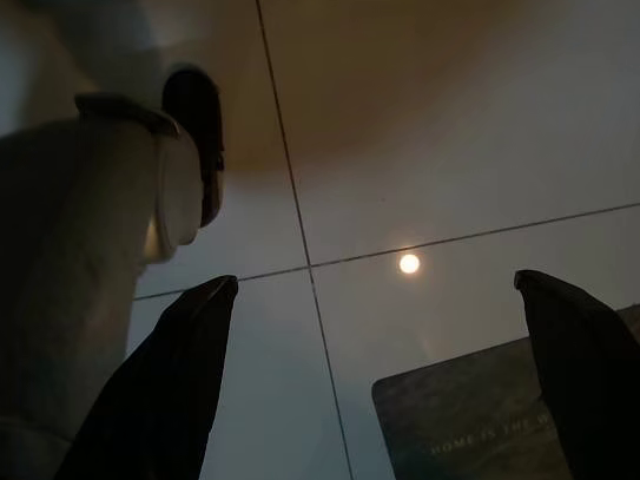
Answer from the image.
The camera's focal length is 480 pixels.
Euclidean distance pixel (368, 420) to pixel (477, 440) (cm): 19
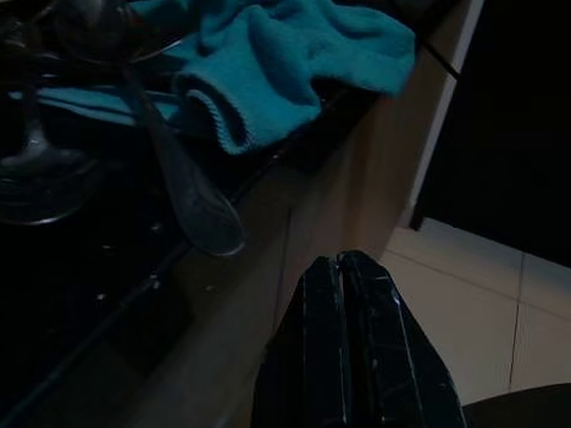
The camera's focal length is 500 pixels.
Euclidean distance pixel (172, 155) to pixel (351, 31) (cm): 16
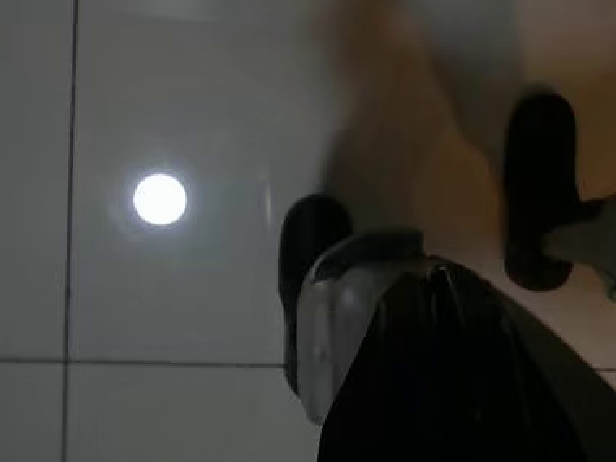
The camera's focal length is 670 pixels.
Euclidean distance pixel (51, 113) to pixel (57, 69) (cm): 4
